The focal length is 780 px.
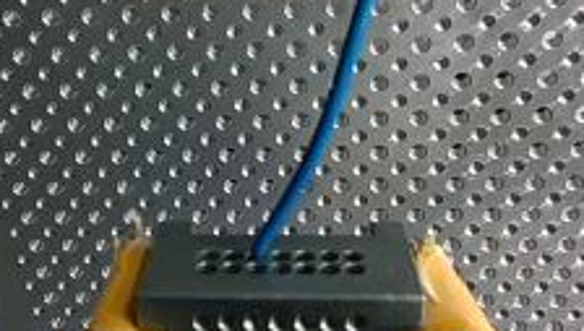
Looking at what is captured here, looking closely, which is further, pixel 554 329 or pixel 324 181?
pixel 554 329

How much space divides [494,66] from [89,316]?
0.933 feet

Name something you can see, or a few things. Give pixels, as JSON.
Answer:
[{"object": "connector", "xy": [280, 293]}]

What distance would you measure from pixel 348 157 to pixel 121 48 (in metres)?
0.130

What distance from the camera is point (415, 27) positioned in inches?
14.75

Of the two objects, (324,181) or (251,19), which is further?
(324,181)

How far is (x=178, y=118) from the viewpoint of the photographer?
40.9cm

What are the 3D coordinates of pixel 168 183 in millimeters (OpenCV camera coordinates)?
(-68, 10, 431)

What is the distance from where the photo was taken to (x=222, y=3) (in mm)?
374

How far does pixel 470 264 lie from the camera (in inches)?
17.60

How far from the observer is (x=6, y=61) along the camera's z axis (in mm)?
397

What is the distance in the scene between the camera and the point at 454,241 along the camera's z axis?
44.2 centimetres

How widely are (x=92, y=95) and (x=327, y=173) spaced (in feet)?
0.426

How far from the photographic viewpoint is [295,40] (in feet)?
1.253

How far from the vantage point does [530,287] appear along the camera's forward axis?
45.2 centimetres

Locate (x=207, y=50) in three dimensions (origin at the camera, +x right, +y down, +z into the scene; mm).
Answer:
(-42, -57, 388)

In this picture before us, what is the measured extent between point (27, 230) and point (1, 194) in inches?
1.08

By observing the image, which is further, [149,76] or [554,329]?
[554,329]
